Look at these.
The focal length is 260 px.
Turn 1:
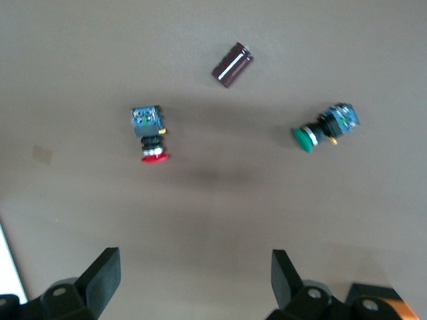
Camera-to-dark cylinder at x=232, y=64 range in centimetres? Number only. 32.1
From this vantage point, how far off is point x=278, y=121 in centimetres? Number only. 36.8
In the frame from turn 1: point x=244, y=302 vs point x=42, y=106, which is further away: point x=244, y=302
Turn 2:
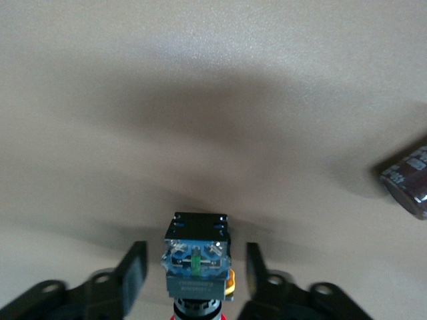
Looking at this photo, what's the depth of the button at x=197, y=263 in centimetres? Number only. 13.5
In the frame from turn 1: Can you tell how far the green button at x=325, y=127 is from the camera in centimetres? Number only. 34.6
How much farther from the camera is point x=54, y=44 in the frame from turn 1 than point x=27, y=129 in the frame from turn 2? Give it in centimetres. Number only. 19.9
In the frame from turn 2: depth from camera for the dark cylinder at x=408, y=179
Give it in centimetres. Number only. 12.5
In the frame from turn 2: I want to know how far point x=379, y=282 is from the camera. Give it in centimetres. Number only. 16.7
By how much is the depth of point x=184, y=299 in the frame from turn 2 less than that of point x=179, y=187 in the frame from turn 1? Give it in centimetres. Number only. 25.9
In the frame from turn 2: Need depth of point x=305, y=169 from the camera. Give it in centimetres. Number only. 14.5
